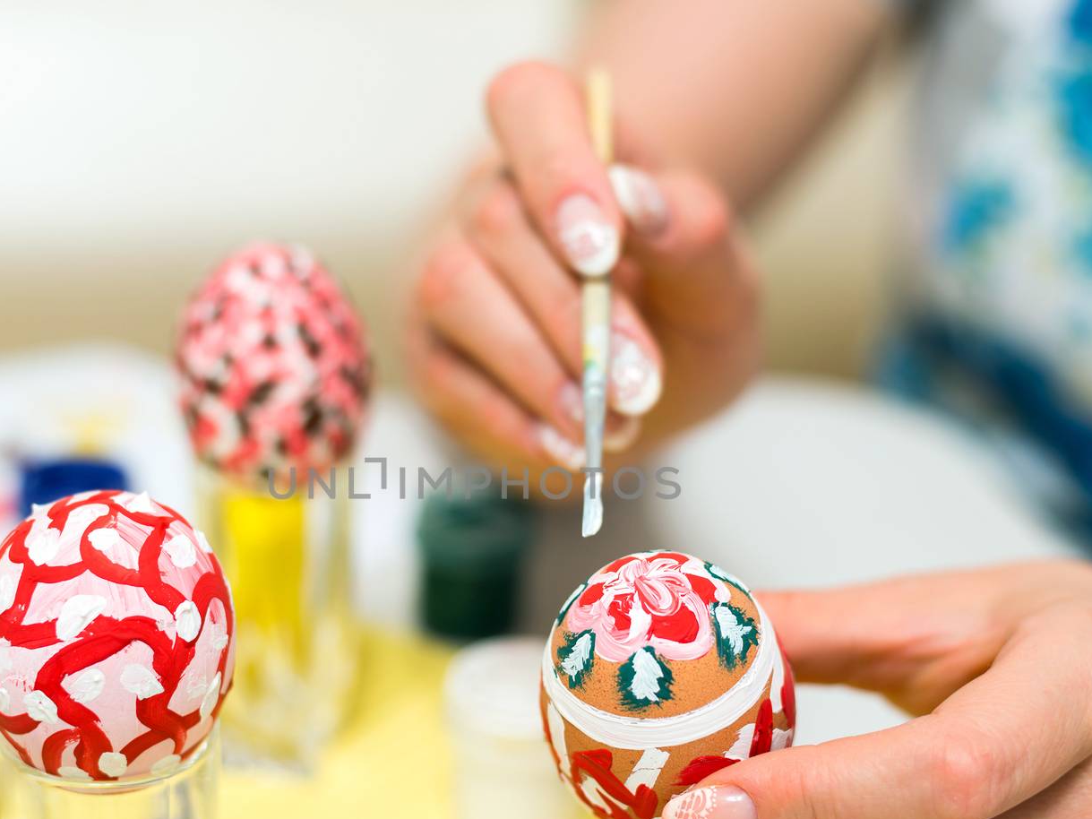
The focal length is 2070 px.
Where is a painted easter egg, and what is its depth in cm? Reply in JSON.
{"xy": [103, 638], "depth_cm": 34.2}
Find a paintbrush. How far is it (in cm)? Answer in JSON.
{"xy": [593, 325], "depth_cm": 41.7}
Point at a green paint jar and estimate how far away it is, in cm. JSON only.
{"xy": [471, 564], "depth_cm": 49.0}
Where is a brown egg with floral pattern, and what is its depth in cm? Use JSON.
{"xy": [659, 684], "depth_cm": 34.7}
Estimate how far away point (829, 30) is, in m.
0.61
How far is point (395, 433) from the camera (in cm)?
60.0
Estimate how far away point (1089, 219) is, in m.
0.56
